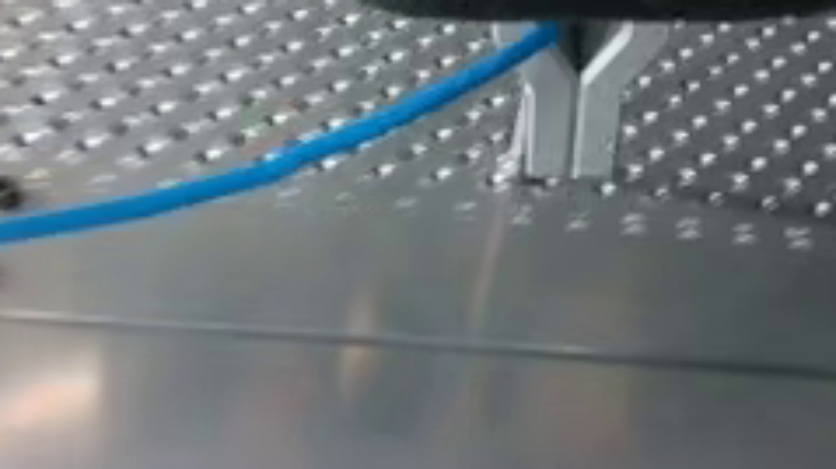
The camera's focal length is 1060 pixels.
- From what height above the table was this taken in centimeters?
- About 27.5 cm.
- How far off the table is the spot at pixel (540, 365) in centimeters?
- About 0.0 cm.
